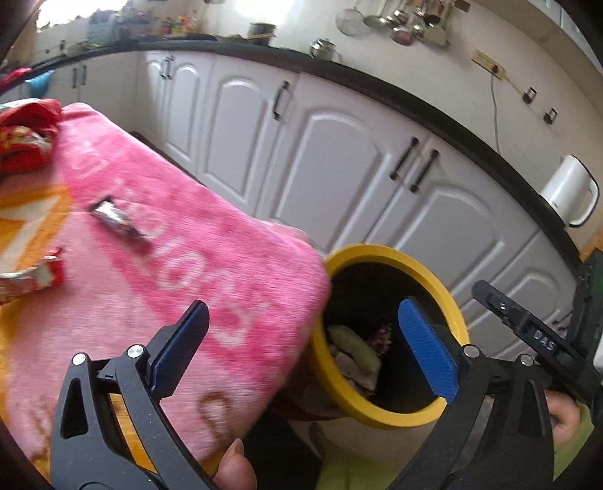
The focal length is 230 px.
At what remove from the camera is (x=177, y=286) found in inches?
6.33

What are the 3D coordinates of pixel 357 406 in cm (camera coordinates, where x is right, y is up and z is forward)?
(5.2, -15.6, 17.2)

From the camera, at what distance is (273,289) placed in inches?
7.55

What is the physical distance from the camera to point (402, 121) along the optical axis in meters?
0.475

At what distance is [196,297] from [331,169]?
56.9 cm

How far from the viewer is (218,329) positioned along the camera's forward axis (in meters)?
0.149

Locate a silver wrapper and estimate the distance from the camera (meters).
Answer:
[113,219], 0.160 meters

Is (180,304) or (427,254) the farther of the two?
(427,254)

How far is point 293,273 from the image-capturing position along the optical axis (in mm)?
212

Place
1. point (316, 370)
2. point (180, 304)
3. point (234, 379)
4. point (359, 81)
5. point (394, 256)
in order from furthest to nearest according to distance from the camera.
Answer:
point (359, 81) → point (394, 256) → point (316, 370) → point (180, 304) → point (234, 379)

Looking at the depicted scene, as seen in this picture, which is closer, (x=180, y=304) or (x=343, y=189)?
(x=180, y=304)

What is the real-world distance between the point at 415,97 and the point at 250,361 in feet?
3.796

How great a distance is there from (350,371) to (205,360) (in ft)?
1.136

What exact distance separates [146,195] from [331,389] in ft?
0.910

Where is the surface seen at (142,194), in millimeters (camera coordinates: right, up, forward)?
(-177, 51, 211)

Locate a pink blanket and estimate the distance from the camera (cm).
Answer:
(196, 264), 18.1 cm

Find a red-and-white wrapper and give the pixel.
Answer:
(34, 271)

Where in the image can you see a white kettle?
[569, 190]

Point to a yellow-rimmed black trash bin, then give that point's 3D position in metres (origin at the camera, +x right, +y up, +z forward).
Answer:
(449,302), at (0.248, -0.104, 0.323)

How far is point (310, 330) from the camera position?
0.188 meters

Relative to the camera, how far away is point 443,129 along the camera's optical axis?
16.52 inches

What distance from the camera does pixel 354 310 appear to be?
1.386 feet
